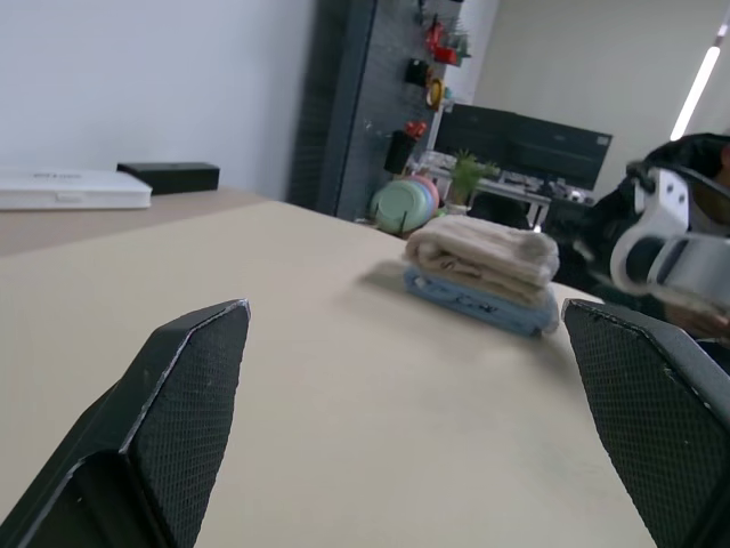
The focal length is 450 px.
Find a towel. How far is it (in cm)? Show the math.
Position in the image: (510, 263)
Edges: (416, 231), (553, 276)
Span in the image = sqrt((553 - 416)^2 + (276 - 231)^2) = 144 px
Physical span ≈ 14.8 cm
Depth = focal length * physical span / span in the image = 450 * 14.8 / 144 = 46.2 cm
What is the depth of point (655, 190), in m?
0.377
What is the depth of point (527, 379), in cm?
37.0
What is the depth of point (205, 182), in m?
0.735
